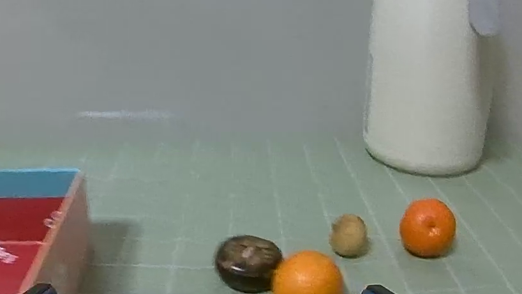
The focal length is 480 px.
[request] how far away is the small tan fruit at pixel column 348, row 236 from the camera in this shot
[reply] 29 centimeters
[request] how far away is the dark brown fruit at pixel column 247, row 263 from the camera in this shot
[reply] 26 centimeters
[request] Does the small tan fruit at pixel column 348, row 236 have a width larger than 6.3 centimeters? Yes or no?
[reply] no
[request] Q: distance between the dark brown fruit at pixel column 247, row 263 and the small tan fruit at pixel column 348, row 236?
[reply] 7 centimeters
